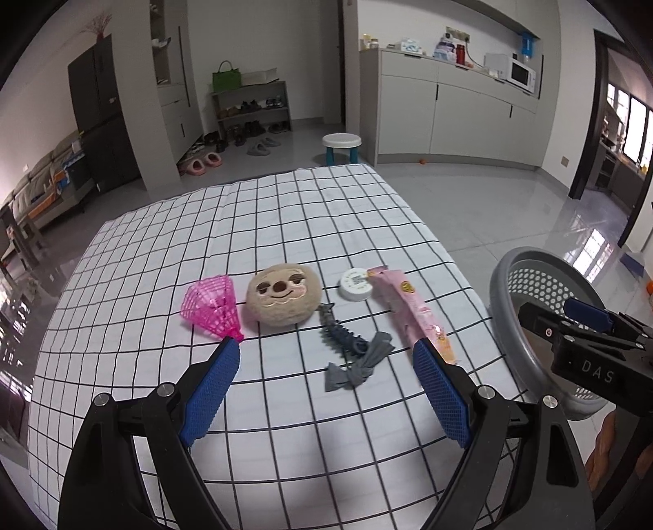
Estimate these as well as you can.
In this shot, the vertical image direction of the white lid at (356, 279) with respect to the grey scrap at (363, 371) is up.
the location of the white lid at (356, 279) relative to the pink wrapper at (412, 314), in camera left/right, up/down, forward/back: 1.8 in left, 1.2 in up and 2.1 in forward
